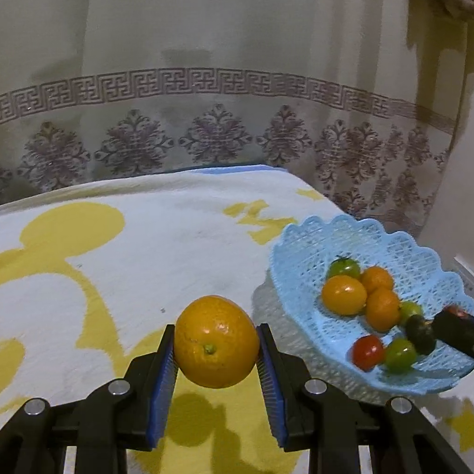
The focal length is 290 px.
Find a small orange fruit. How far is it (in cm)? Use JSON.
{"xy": [216, 339], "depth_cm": 9.3}
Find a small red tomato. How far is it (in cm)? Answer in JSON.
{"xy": [369, 348], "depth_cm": 19.7}
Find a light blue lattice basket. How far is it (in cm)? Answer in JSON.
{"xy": [302, 257], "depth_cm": 27.6}
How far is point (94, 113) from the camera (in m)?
0.404
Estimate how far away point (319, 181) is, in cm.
55.8
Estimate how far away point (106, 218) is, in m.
0.370
